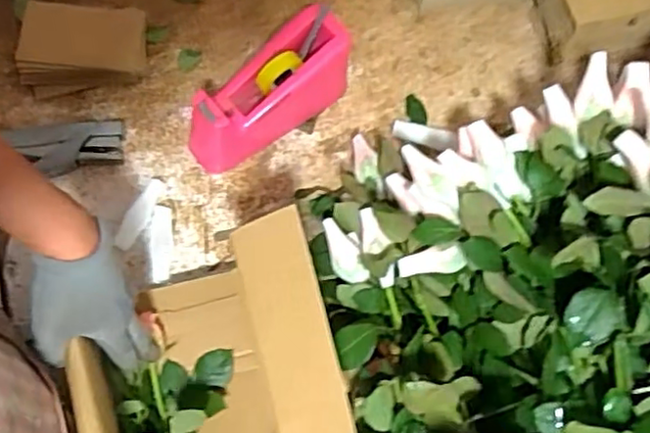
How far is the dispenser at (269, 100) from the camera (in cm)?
74.3
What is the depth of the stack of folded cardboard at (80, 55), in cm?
76.5
